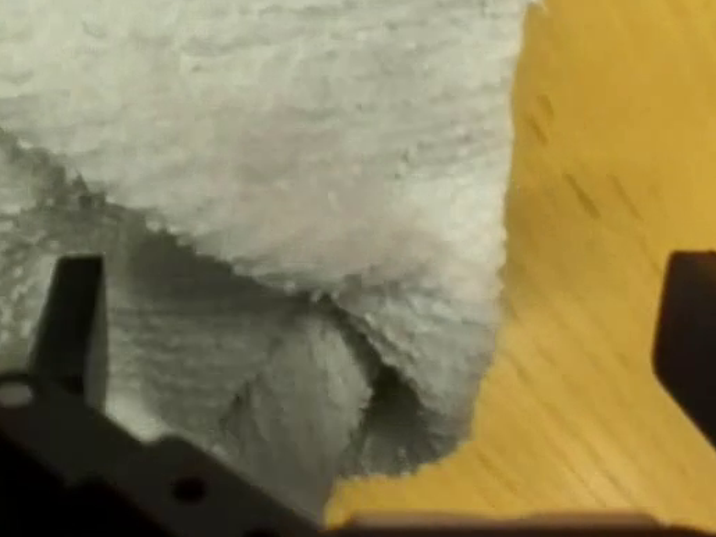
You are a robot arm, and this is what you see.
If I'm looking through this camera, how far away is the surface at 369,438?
0.196 meters

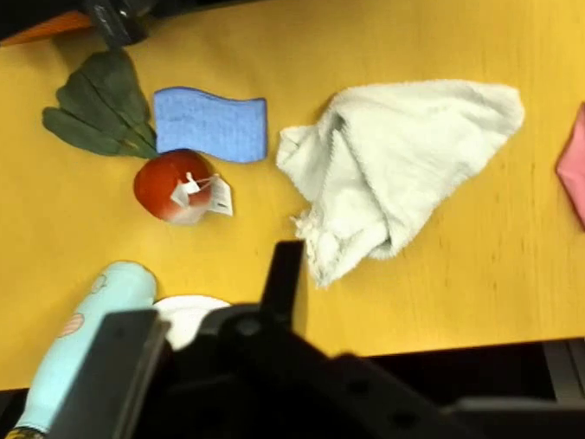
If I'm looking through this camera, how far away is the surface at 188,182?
0.641 meters

